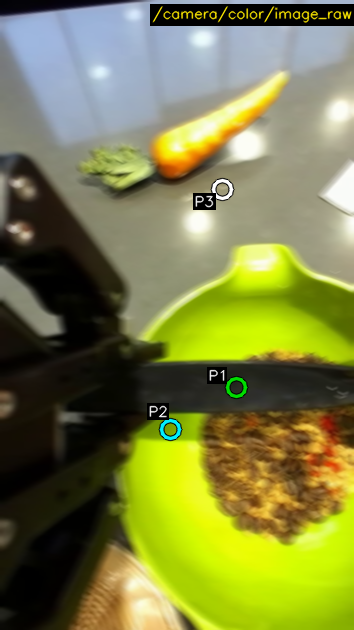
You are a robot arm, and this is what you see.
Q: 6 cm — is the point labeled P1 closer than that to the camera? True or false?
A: False.
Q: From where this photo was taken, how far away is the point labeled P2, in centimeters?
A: 26.3 cm.
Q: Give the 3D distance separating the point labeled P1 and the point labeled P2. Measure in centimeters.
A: 13.7 cm.
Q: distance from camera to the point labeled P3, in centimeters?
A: 36.0 cm.
